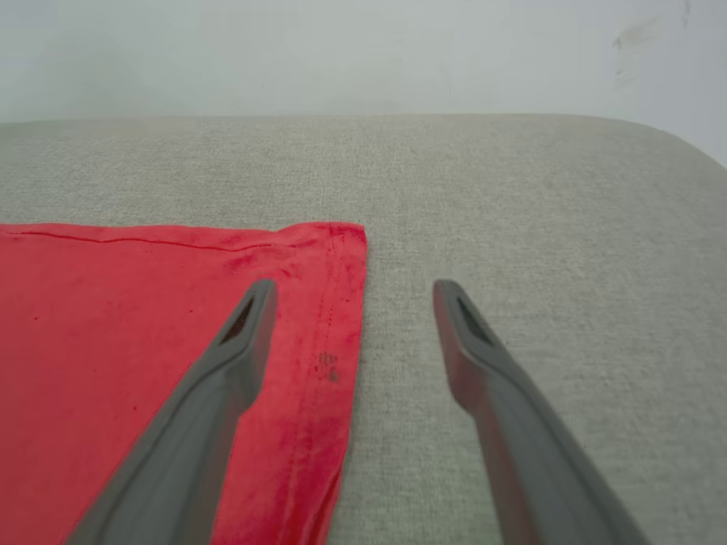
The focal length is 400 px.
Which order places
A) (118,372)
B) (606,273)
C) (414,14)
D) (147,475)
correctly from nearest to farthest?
1. (147,475)
2. (118,372)
3. (606,273)
4. (414,14)

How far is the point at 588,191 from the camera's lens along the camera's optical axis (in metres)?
0.24

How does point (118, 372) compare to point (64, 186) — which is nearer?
point (118, 372)

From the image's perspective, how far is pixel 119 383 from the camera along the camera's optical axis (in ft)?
0.48

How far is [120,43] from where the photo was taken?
459mm

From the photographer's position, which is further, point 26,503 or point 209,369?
point 26,503

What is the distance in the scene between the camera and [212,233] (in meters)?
0.20

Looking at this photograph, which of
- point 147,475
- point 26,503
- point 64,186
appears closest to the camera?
point 147,475

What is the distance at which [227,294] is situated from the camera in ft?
0.58

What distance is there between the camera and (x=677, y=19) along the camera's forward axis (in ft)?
1.40

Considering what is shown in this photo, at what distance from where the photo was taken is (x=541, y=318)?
17.3 cm

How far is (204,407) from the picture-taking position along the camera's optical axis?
0.230 ft

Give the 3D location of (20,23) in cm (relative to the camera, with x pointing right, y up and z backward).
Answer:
(-41.7, 30.4, -44.3)

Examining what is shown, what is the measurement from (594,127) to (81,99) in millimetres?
607

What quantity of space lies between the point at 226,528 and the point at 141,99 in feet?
1.82

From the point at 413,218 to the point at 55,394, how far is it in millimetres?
179

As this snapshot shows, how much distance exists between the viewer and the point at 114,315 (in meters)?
0.17

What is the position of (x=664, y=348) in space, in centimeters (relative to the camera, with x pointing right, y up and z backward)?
(12.5, -3.2, -16.5)

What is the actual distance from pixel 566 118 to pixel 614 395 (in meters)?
0.27

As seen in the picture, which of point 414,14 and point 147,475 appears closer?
point 147,475

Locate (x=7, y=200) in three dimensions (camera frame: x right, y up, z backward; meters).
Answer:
(-0.221, 0.044, -0.231)

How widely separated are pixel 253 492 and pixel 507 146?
26.9cm

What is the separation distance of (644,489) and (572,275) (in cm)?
9.5
